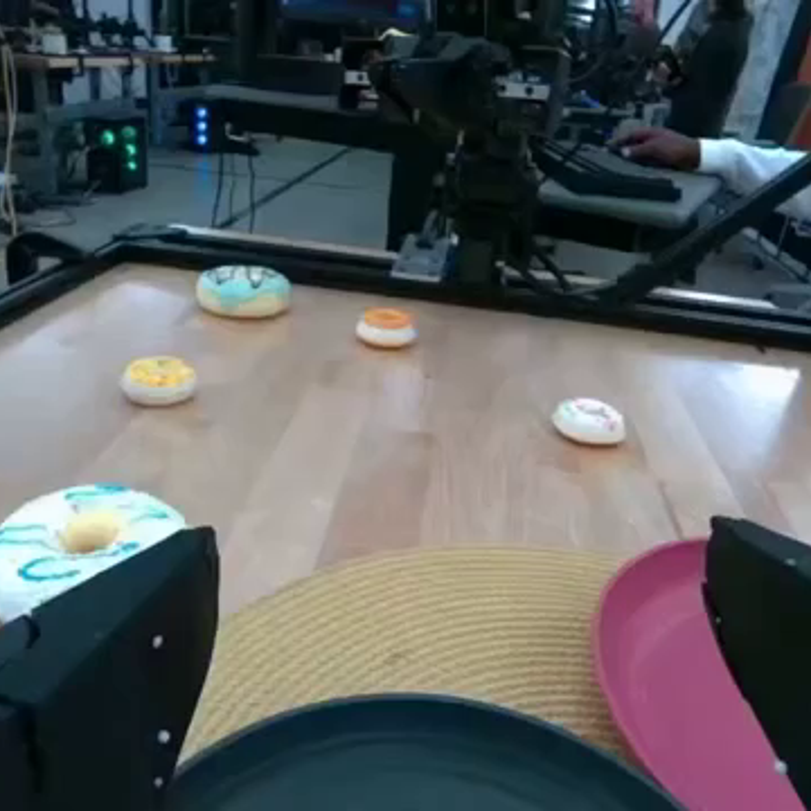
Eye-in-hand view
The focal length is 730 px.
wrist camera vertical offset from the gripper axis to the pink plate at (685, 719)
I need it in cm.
15.4 down
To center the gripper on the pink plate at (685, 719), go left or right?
right
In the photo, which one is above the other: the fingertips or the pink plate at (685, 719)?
the fingertips
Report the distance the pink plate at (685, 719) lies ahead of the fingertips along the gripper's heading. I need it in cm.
12.9
